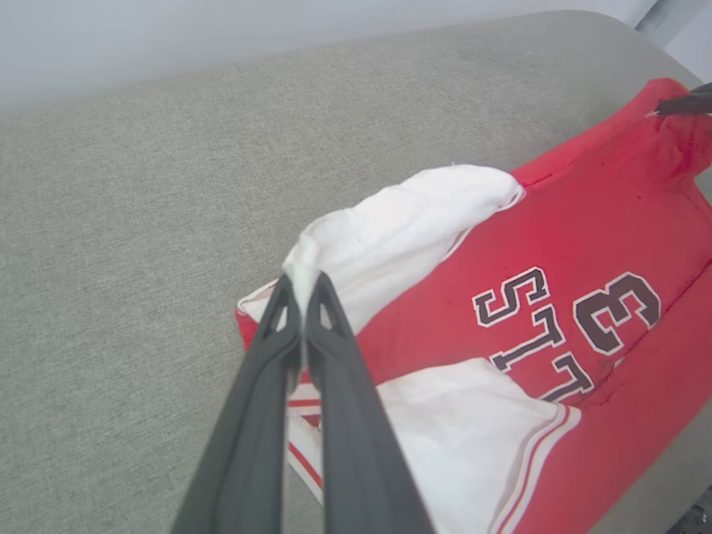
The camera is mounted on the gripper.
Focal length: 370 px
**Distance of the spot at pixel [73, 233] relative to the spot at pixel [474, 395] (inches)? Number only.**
11.2

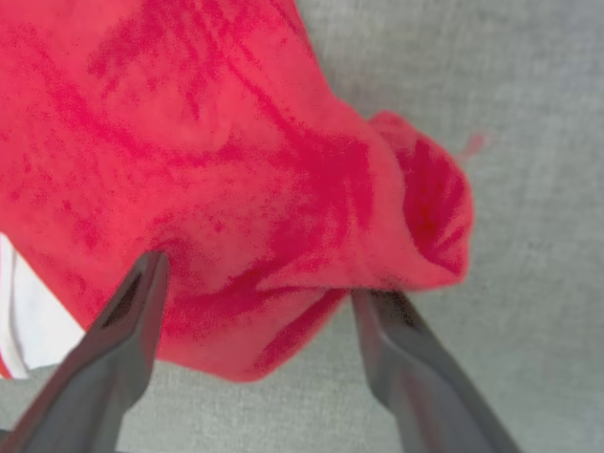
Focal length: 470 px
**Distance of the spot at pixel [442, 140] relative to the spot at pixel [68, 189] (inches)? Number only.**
4.2

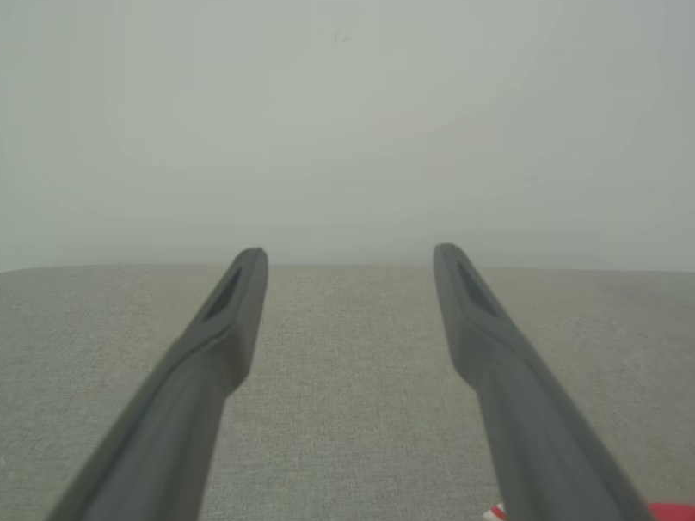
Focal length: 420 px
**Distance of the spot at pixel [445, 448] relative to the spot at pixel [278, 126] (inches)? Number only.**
18.3

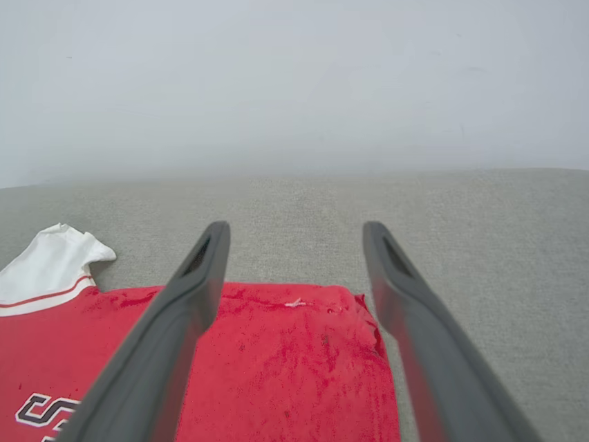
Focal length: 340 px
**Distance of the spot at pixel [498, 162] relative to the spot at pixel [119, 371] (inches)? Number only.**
25.7

